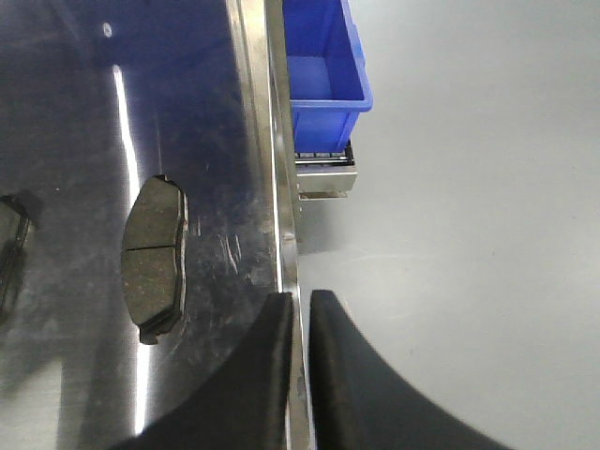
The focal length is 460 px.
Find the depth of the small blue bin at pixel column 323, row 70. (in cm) 118.1 centimetres
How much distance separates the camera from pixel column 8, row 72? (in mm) 381 millimetres
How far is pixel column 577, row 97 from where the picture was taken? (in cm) 146.1 centimetres
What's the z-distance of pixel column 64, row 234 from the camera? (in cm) 30.9 centimetres
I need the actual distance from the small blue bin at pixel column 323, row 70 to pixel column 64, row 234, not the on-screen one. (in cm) 97.1 centimetres
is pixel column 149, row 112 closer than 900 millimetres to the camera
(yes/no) yes
